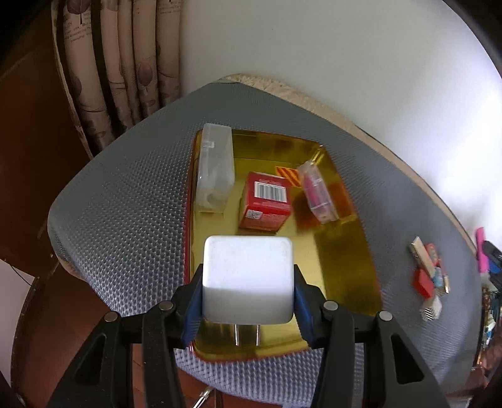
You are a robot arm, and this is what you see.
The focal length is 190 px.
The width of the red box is 45 mm.
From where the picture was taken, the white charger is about 91 mm away.
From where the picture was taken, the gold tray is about 197 mm away.
